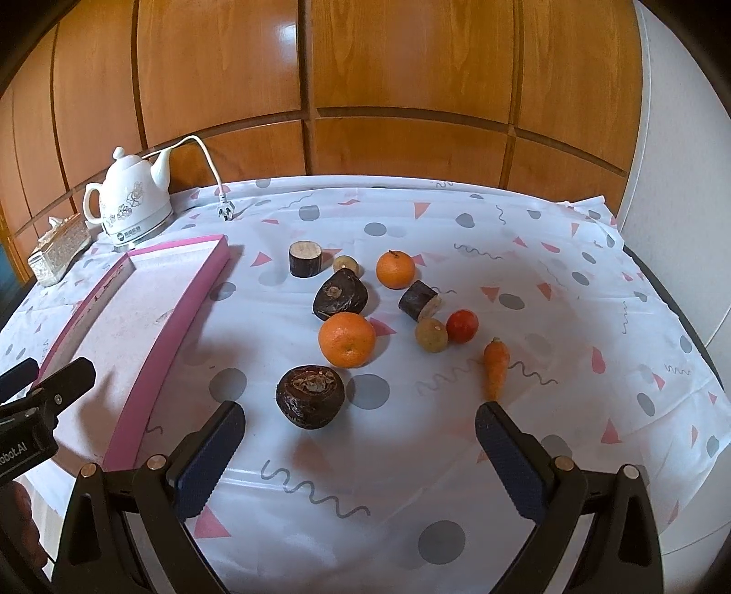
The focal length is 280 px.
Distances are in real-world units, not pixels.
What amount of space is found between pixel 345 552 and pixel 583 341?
285 millimetres

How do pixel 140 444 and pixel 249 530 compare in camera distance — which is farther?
pixel 140 444

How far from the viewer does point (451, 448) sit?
159 millimetres

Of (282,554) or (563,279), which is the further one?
(563,279)

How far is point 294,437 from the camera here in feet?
0.543

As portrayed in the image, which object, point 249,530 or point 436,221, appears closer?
point 249,530

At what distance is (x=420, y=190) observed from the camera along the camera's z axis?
0.474 meters

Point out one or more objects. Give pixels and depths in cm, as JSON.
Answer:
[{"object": "dark wrinkled fruit", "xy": [311, 395], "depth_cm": 16.6}, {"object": "patterned tablecloth", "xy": [571, 320], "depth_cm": 24.9}, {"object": "small red tomato", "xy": [463, 326], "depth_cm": 21.8}, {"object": "little carrot", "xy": [495, 367], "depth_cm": 19.5}]

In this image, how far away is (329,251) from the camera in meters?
0.335

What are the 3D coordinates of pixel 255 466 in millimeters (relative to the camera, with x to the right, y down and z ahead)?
(-65, 92, 149)

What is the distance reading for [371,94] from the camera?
0.375 meters

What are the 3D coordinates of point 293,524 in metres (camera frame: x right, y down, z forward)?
(-0.037, 0.116, 0.123)

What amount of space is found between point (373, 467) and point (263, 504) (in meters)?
0.070

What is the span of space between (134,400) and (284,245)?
25.5 centimetres

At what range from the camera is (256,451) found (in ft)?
0.511

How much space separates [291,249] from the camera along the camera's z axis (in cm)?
28.7

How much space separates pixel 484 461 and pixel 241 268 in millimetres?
304

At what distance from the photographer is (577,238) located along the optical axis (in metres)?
0.396
